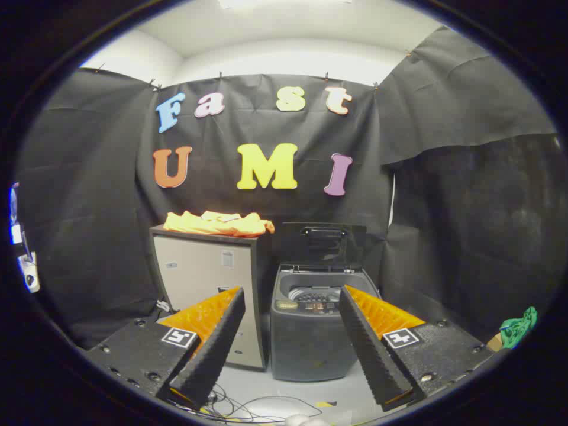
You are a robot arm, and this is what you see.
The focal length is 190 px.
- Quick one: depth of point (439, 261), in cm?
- 62.8 cm
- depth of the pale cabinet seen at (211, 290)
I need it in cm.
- 53.7 cm
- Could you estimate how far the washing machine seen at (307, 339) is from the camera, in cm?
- 49.1 cm
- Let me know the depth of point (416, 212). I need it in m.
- 0.821 m
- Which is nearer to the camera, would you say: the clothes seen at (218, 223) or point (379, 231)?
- the clothes seen at (218, 223)
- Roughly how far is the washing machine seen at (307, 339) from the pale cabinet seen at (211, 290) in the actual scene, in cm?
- 36.9 cm
